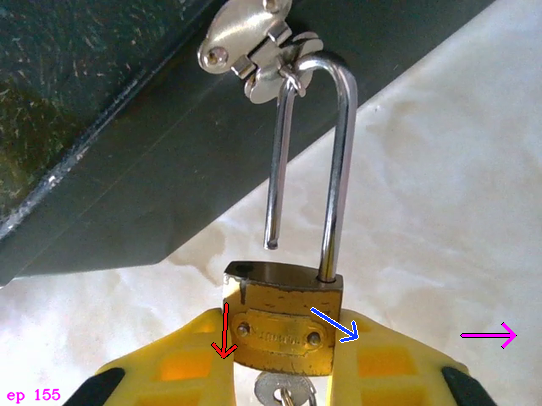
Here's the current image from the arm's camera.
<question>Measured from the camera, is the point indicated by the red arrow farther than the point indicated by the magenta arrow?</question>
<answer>no</answer>
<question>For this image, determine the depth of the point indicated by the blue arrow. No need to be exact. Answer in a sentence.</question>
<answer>It's roughly 0.08 metres from the lens.</answer>
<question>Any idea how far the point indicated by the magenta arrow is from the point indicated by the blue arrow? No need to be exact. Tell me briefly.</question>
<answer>Somewhere around 0.07 metres.</answer>
